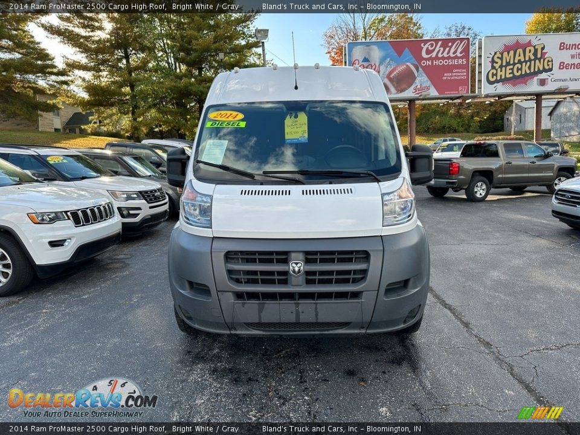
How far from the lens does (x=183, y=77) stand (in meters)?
21.6

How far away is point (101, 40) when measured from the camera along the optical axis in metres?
21.7

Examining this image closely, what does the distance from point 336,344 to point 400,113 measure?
5030 cm

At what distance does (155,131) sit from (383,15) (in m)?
24.7

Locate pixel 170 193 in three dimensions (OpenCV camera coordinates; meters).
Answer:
(-2.91, -0.58, 8.91)

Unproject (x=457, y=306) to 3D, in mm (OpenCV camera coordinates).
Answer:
(1881, 997, 4133)

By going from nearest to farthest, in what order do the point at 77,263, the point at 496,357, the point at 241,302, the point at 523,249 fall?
the point at 241,302
the point at 496,357
the point at 77,263
the point at 523,249

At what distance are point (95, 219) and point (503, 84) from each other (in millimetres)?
23621

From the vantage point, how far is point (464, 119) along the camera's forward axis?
5756 cm

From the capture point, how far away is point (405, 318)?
8.97ft

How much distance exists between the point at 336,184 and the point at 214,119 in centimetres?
140

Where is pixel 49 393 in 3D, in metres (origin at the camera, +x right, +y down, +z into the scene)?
(-1.79, 1.31, 2.74)

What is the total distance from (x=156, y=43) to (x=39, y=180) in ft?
68.7

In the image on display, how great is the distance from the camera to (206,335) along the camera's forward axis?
3420mm

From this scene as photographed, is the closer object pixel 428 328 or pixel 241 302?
pixel 241 302

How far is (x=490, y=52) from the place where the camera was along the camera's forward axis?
69.5 ft

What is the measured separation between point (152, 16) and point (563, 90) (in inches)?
974

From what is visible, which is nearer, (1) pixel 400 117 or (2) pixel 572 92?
(2) pixel 572 92

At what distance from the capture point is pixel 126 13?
22094 millimetres

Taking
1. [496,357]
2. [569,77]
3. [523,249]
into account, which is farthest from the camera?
[569,77]

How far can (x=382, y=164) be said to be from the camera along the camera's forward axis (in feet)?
10.2

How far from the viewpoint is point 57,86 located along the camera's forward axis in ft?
81.0

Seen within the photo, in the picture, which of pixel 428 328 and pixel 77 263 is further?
pixel 77 263
